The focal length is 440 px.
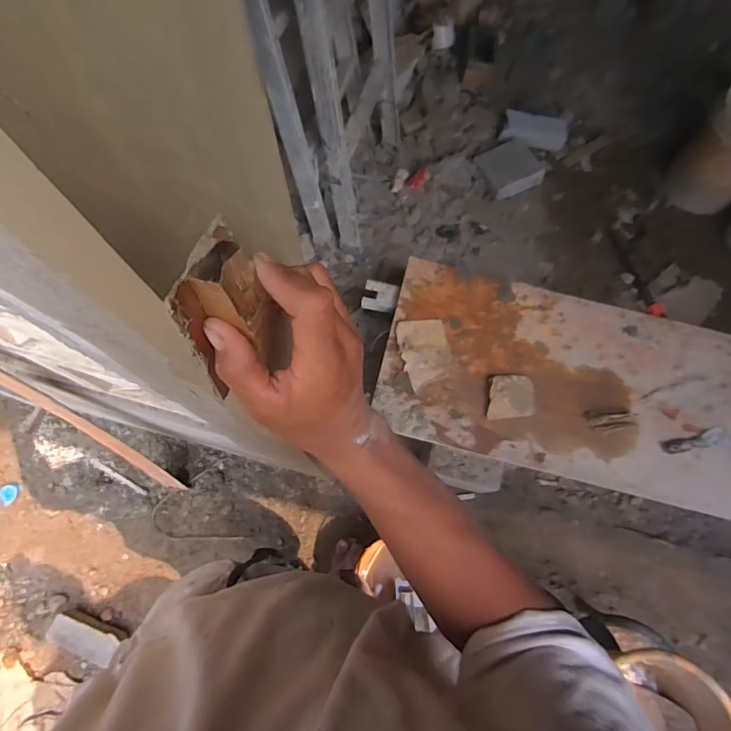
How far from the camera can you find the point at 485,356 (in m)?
1.214

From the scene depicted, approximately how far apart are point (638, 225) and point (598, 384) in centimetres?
96.9

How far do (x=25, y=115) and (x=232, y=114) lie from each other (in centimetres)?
12.6

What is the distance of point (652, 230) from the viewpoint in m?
1.770

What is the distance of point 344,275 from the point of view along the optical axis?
5.450ft

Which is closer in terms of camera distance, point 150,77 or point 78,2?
point 78,2

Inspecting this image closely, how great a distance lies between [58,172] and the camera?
5.40 inches

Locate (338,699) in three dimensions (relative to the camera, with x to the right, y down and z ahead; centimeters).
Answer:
(-1.5, 18.6, 24.6)

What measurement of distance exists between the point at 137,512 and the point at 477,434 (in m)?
1.081

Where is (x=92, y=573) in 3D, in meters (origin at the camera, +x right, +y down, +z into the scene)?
(-0.820, 0.626, 1.318)

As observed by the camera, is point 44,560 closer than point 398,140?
Yes

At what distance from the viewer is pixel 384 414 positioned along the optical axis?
3.789 ft

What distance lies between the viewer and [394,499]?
31.3 cm

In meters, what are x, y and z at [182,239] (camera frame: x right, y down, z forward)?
(-0.090, -0.062, 0.216)

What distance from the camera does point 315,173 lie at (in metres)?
1.421

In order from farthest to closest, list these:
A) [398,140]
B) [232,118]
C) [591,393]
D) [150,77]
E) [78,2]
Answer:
1. [398,140]
2. [591,393]
3. [232,118]
4. [150,77]
5. [78,2]

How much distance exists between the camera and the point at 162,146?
184mm

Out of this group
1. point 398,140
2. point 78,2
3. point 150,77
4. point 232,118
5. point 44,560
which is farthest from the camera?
point 398,140

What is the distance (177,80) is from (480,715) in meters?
0.391

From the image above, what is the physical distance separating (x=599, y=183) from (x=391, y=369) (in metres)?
1.357

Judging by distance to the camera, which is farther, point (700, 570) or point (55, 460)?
point (55, 460)

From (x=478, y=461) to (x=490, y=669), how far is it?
2.997 feet

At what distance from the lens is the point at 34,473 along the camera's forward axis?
55.73 inches
